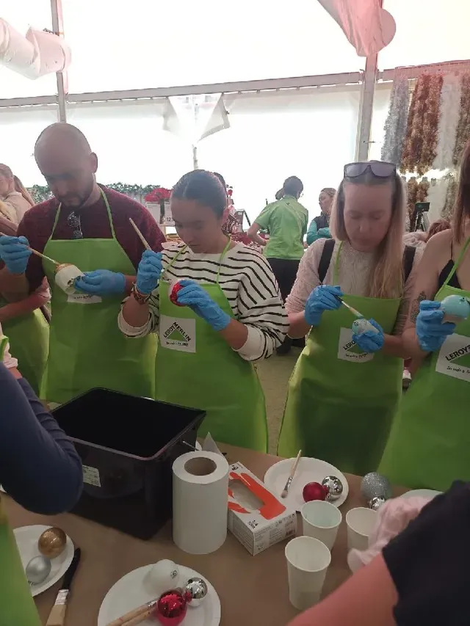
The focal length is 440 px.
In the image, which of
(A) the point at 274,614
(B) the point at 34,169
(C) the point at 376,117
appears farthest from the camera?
(B) the point at 34,169

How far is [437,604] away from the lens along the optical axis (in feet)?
1.38

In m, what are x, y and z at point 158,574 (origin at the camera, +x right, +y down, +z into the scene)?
(-0.15, 0.53, 0.89)

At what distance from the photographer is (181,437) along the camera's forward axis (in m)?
1.06

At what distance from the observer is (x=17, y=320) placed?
7.16 ft

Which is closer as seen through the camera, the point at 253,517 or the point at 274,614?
the point at 274,614

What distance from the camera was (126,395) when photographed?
1.29m

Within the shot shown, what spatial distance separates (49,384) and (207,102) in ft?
15.6

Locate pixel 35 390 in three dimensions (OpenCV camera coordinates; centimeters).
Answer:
(-103, 40, 227)

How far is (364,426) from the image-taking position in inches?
70.4

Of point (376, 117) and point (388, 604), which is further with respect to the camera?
point (376, 117)

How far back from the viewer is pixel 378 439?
1.80 meters

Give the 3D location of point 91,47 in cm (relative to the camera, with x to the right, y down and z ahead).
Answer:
(-180, -334, 555)

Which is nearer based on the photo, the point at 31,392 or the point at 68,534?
the point at 31,392

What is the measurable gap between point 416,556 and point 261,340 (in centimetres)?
116

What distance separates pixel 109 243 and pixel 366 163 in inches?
43.4

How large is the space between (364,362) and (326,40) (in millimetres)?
4592

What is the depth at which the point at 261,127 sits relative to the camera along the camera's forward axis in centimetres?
609

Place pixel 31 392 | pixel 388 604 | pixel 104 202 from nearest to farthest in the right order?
1. pixel 388 604
2. pixel 31 392
3. pixel 104 202

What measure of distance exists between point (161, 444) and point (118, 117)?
6083 millimetres

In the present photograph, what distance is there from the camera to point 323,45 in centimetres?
498

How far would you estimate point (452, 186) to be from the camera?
3.92 metres

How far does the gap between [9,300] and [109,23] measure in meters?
4.69
